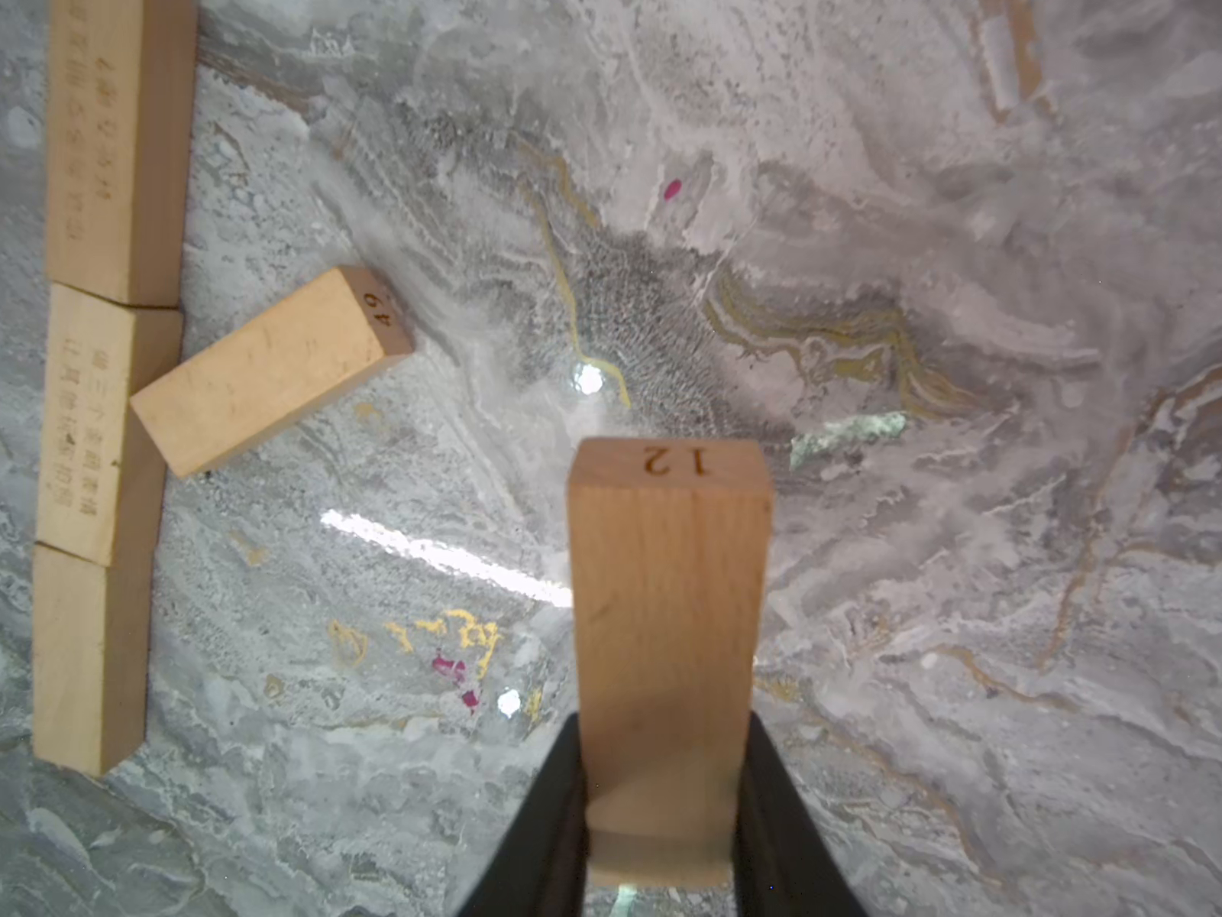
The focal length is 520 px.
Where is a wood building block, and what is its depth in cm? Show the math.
Location: (327, 338)
Endpoints: (154, 440), (390, 300)
Size in the image = √((390 − 154)² + (440 − 300)²) = 274 px
True size ≈ 7.7 cm
Distance = focal length × true size ÷ size in the image = 520 × 7.7 ÷ 274 = 14.6 cm
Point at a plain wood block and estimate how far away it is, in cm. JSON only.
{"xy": [92, 603], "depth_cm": 15.9}
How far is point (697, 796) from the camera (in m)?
0.079
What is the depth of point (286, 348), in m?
0.137
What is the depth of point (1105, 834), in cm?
16.3
